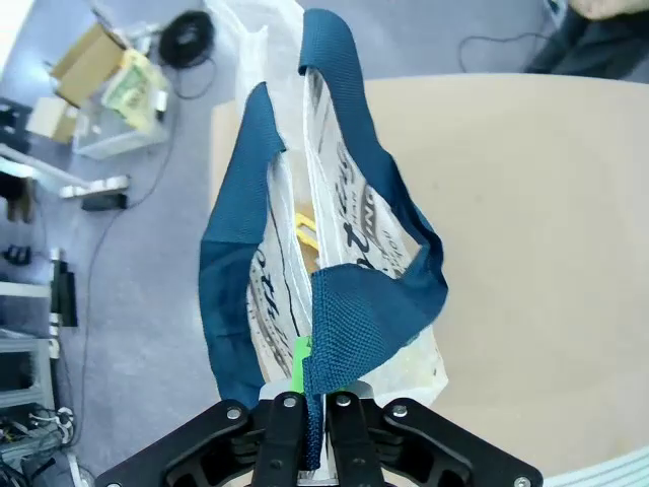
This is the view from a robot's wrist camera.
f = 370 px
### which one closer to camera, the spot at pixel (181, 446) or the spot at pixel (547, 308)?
spot at pixel (181, 446)

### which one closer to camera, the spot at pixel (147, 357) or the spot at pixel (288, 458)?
spot at pixel (288, 458)

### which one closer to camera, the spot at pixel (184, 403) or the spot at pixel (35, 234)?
spot at pixel (184, 403)

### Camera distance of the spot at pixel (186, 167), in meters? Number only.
1.54

